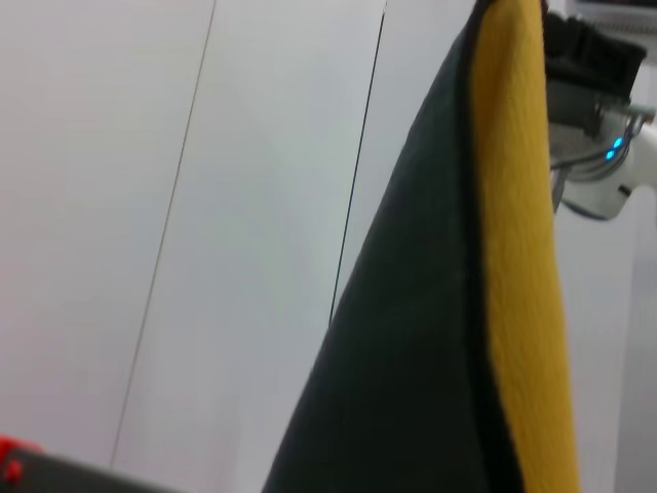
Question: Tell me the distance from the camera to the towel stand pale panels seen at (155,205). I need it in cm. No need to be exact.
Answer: 54

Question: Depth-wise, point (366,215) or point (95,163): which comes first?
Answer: point (95,163)

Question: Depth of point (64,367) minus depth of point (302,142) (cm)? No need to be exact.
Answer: -28

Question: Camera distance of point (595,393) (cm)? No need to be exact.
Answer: 74

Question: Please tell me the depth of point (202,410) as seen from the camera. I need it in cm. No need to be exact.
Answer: 64

